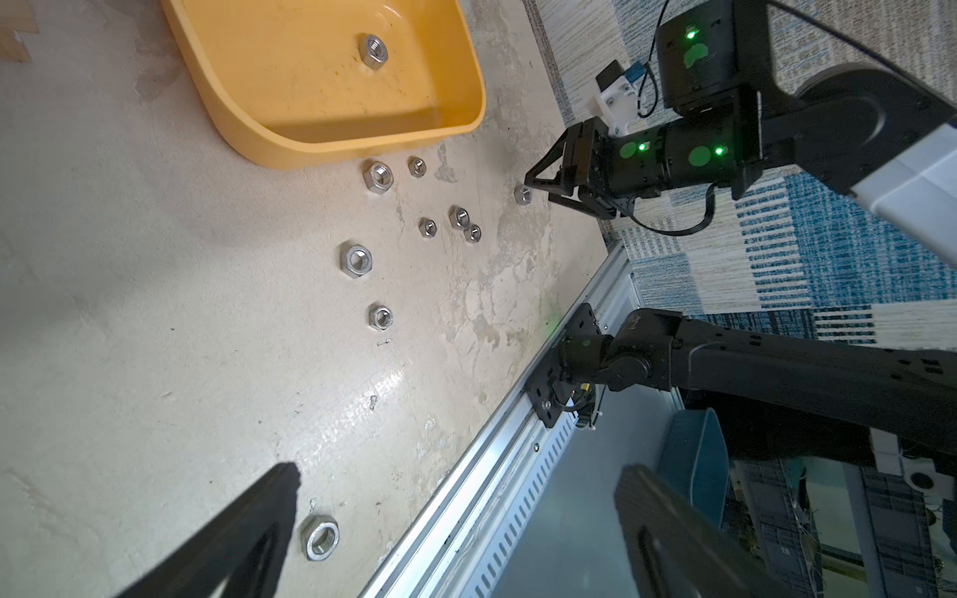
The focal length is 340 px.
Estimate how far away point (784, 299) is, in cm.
55.4
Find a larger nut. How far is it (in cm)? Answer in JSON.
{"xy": [460, 219], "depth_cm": 37.7}
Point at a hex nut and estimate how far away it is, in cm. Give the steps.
Position in the image: (320, 530)
Edges: (300, 538), (339, 538)
Size in the image = 339 − 300 = 39 px
Real size ≈ 2.7 cm
Depth = focal length × real size ÷ size in the image = 340 × 2.7 ÷ 39 = 23.5 cm
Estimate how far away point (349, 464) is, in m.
0.271
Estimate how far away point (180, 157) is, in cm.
22.0
